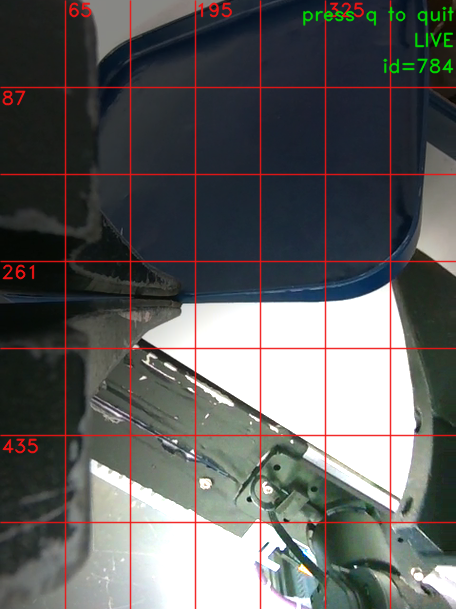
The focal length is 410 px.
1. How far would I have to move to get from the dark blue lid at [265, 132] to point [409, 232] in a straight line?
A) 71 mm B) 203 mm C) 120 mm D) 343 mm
A
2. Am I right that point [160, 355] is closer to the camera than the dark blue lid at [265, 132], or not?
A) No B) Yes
A
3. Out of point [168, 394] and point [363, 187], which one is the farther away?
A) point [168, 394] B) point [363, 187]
A
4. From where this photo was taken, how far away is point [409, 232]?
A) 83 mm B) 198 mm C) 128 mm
C
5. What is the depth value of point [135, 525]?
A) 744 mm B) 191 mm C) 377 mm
C
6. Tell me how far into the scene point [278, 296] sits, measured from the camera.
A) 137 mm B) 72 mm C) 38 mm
A
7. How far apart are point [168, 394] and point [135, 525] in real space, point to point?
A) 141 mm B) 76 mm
A
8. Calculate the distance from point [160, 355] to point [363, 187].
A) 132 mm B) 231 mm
B
